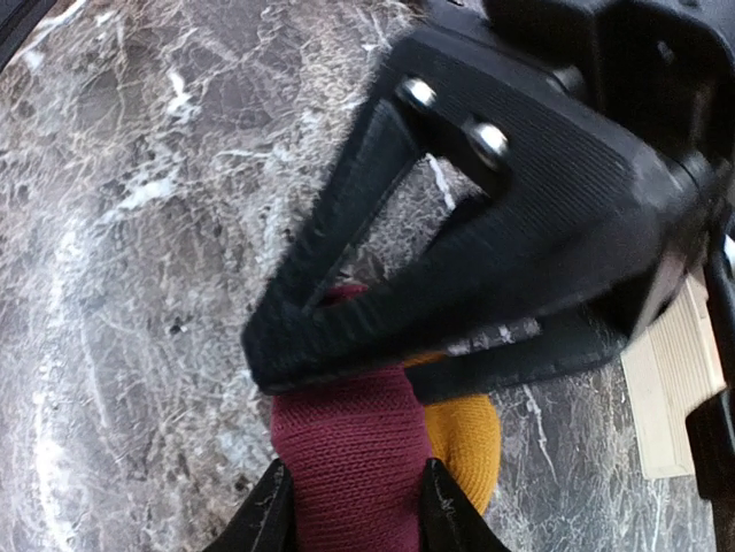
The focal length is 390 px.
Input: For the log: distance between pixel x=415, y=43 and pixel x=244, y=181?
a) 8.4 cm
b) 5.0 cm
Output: a
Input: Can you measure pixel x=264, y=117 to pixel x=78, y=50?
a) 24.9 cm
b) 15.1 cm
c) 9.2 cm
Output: c
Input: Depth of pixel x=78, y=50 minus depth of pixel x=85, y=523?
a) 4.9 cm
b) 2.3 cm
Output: a
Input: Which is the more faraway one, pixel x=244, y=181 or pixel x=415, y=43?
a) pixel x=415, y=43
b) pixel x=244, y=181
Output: b
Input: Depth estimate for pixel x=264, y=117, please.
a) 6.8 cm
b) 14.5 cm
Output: b
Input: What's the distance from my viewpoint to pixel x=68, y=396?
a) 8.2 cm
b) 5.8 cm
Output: a
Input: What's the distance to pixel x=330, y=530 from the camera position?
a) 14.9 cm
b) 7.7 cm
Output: b
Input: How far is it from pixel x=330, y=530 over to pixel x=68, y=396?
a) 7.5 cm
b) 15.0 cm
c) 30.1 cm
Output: a
